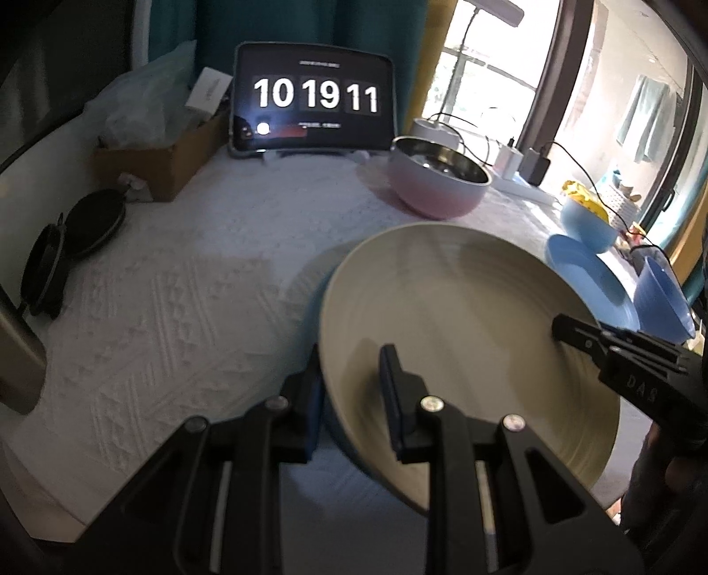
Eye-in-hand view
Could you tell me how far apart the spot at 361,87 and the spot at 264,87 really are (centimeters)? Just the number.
14.4
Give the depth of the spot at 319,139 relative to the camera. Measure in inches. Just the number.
13.3
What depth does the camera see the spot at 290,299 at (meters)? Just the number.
0.187
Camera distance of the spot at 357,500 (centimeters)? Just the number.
10.7
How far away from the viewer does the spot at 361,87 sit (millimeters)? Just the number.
328
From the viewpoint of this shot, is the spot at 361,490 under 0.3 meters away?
yes
